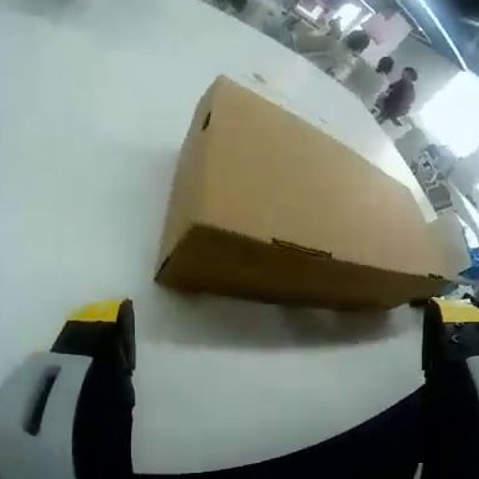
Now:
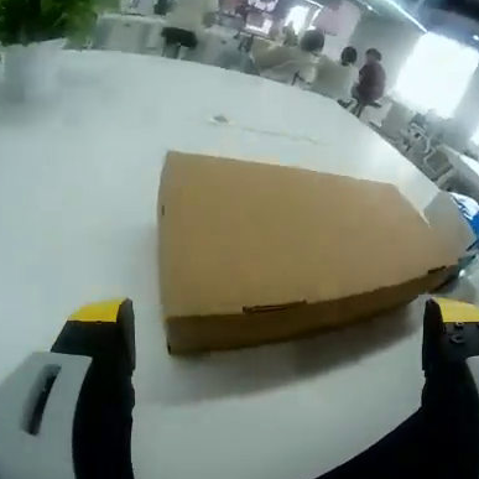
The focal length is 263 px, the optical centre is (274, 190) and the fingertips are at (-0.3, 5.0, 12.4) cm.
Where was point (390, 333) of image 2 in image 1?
[379, 329]
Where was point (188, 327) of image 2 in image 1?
[203, 248]
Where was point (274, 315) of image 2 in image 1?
[296, 259]
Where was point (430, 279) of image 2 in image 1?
[425, 284]
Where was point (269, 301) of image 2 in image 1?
[294, 241]
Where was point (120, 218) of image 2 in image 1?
[141, 136]
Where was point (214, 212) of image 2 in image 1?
[256, 141]
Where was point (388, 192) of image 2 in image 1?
[404, 192]
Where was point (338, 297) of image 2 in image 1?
[357, 263]
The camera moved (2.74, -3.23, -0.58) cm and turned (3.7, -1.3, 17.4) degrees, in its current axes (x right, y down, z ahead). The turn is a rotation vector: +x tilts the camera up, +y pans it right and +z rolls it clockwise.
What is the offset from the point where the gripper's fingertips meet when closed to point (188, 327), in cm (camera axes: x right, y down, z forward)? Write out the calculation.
Match in image 1: (203, 248)
Lens distortion: too large to triangulate
Depth by eye ≈ 13.1 cm
Right of the camera ≈ -4.9 cm
Down from the camera ≈ 7.9 cm
Offset = (right, down, depth) - fingertips = (-4.9, 7.9, 13.1) - (-0.3, 5.0, 12.4) = (-4.6, 2.9, 0.7) cm
Between the fingers? no
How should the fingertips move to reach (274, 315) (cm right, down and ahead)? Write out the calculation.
Match in image 1: (296, 259)
Lens distortion: significant, but it mostly cancels in the depth
With the camera's turn undone = (296, 259) rotated by (-3.7, 1.3, -17.4) degrees = (325, 267)
Parallax in x = 325 - 274 = 51 px
Pixels from centre = 325 - 274 = 51 px
Depth = (focal length × move right - pixels from centre × move ahead) / parallax = (263 × 2.74 - 51 × (-0.58)) / 51 = (720.62 - (-29.58)) / 51 = 750.2 / 51 = 14.7 cm
Right of the camera ≈ 0.0 cm
Down from the camera ≈ 7.6 cm
Offset = (right, down, depth) - fingertips = (0.0, 7.6, 14.7) - (-0.3, 5.0, 12.4) = (0.3, 2.6, 2.3) cm
Between the fingers? no
